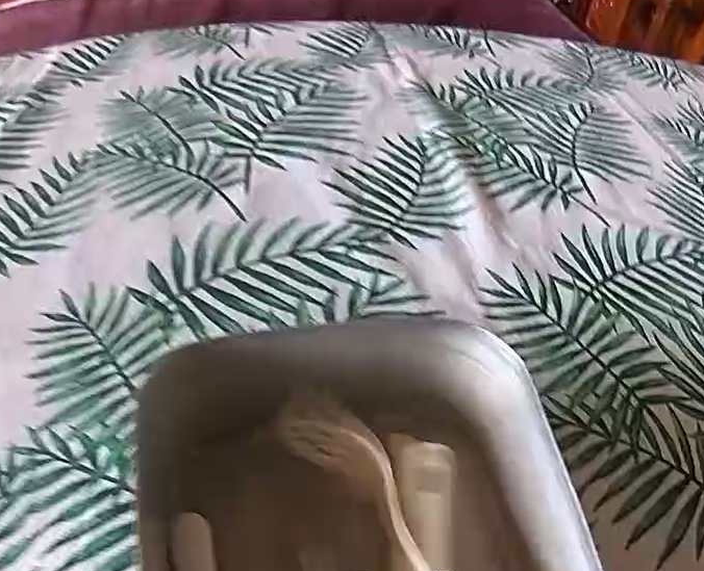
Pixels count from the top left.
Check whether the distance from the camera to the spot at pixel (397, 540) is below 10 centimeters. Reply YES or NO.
NO
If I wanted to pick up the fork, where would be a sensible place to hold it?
Hold it by the handle rather than by the prongs.
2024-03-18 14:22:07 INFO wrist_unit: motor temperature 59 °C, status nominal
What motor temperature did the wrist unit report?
59 °C
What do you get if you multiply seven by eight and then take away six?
You get 50.
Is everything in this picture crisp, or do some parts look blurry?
Some parts are blurry, especially the fork and the other items inside the container.
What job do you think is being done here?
It's hard to be sure from one frame, but it may be putting items into the container or taking them out.
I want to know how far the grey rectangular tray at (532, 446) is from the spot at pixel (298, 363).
8 centimeters
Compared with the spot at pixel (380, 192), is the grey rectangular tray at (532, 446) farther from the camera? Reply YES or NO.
NO
